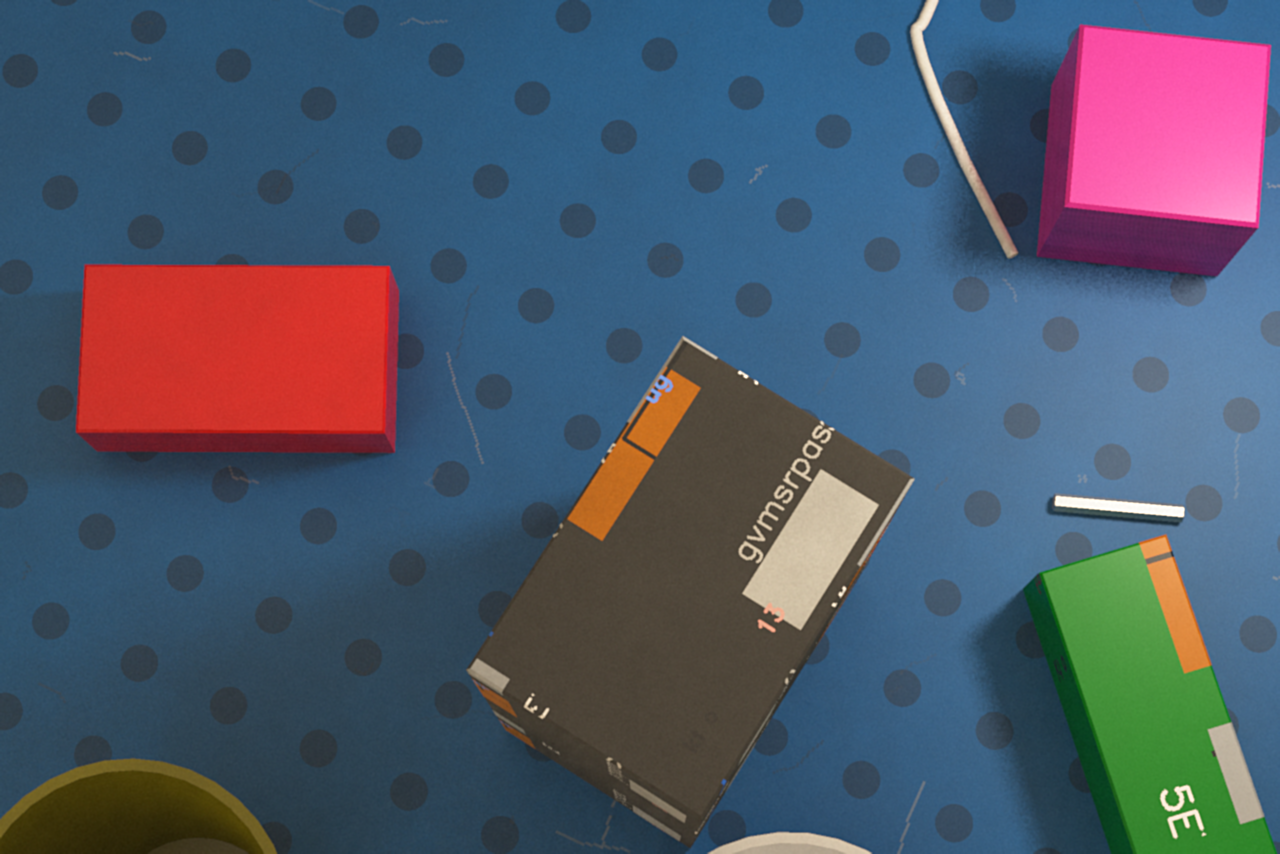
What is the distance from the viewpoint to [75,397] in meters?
0.78

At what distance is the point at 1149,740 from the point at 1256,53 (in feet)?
0.67

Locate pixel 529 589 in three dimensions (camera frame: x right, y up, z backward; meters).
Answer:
(-0.026, -0.039, -0.599)

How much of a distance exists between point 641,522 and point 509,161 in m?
0.23

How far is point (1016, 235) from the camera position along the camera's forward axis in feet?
2.60

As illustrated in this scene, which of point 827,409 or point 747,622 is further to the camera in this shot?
point 827,409

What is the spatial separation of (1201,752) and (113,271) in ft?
1.15

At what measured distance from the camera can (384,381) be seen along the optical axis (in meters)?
0.75

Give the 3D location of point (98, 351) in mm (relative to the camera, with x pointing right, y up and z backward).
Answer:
(-162, 23, -754)

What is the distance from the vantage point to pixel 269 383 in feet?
2.47

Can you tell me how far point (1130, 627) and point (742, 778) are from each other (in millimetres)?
124

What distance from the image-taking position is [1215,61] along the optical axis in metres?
0.74

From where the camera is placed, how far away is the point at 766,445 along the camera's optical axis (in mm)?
606

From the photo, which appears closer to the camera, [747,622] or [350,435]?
[747,622]

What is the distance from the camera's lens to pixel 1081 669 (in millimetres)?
730

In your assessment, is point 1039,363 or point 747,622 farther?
point 1039,363

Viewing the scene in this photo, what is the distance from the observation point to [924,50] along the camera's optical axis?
80.1 cm
